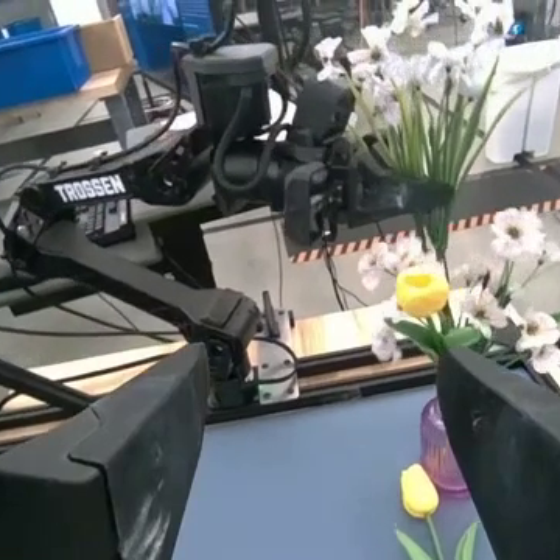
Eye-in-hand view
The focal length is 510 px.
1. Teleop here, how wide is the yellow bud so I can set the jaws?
around 33 mm
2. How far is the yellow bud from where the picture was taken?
around 325 mm
